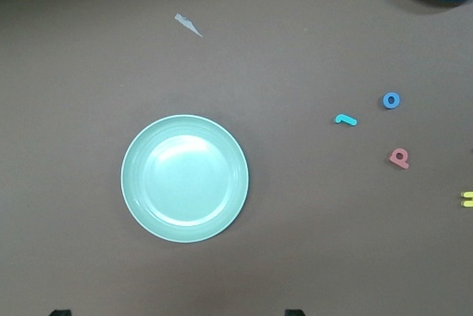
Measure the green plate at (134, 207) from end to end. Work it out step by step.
Physical size ≈ 19.9 cm
Edges: (120, 178), (249, 178)
Size in the image = 249 - 120 = 129 px
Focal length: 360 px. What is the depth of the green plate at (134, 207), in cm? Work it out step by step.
Depth = focal length × physical size / size in the image = 360 × 19.9 / 129 = 55.5 cm
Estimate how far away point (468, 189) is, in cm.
55.9
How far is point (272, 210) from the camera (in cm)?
57.5
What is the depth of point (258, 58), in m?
0.564
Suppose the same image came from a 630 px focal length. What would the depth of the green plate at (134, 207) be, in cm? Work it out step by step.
Depth = focal length × physical size / size in the image = 630 × 19.9 / 129 = 97.2 cm
